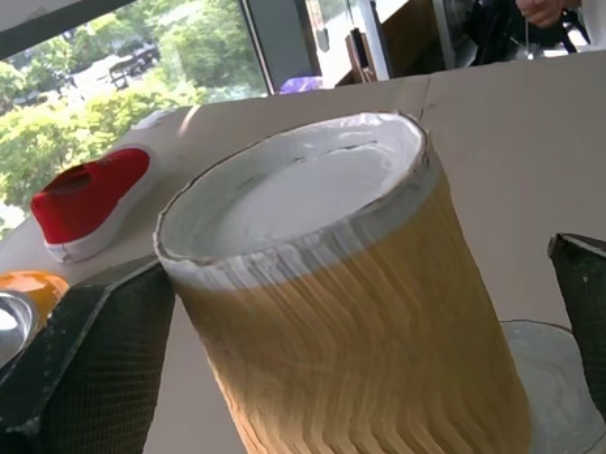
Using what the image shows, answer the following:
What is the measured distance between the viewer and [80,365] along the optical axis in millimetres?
64

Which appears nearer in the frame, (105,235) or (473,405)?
(473,405)

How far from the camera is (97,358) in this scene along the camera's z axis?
0.067 metres

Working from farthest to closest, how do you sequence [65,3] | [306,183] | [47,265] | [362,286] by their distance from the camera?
[65,3]
[47,265]
[306,183]
[362,286]

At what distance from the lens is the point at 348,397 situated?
80 millimetres

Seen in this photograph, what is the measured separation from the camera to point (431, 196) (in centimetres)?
7.9

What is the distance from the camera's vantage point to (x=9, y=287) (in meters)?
0.364

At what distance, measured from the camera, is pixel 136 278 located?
0.083 m

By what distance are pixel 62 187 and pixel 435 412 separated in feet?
1.501

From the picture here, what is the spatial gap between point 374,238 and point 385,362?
0.066 feet

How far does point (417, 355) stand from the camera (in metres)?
0.079

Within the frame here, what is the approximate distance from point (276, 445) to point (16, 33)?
798 mm

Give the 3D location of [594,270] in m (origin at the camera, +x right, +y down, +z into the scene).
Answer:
(0.049, 0.007, 0.083)

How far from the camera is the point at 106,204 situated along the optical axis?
47.7 cm

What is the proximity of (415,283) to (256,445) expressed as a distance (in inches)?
1.74

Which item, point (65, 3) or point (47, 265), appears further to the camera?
point (65, 3)

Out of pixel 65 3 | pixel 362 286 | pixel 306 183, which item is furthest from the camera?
pixel 65 3

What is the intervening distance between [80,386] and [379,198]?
0.151 feet

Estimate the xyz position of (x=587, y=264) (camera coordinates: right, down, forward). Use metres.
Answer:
(0.048, 0.006, 0.085)

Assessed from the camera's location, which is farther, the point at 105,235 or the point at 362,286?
the point at 105,235

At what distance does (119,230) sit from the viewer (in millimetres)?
480

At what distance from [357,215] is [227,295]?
2.4 centimetres

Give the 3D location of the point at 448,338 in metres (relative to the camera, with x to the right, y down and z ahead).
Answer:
(0.023, 0.018, 0.082)
